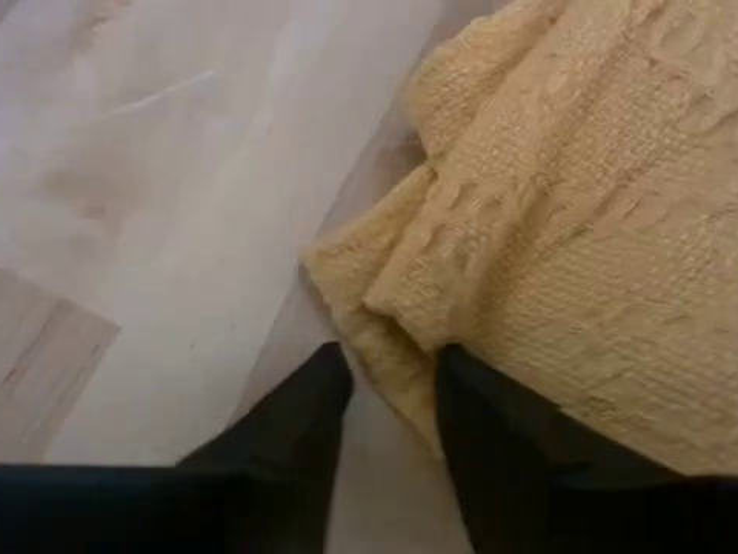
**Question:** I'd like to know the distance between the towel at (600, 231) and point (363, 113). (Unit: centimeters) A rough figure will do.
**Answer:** approx. 6 centimeters

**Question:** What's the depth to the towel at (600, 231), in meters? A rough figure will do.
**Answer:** approx. 0.13 meters

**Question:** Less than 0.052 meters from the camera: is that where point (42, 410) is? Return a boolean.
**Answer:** false

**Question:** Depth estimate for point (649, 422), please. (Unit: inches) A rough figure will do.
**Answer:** approx. 5 inches

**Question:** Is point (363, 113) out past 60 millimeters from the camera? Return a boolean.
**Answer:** true

